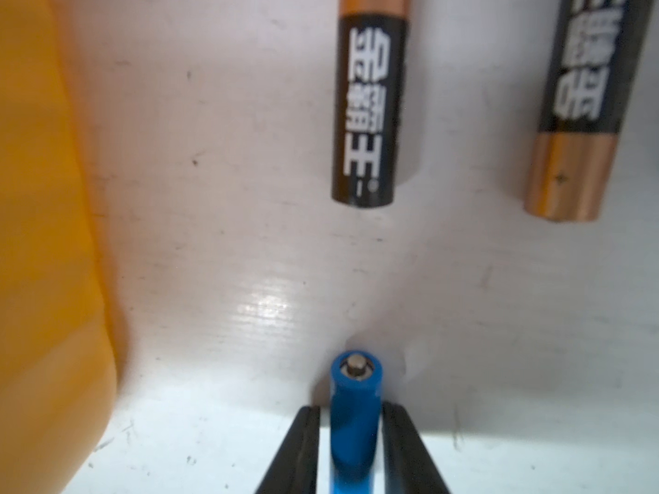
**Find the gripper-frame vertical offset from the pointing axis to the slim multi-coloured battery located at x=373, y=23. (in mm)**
Jog 95 mm up.

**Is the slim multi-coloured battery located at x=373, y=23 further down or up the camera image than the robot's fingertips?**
The slim multi-coloured battery located at x=373, y=23 is further up in the camera image.

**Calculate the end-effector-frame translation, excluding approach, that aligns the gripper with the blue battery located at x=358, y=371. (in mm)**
The move is 2 mm right and 25 mm up.

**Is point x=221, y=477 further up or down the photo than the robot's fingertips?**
In the photo, point x=221, y=477 appears further down.

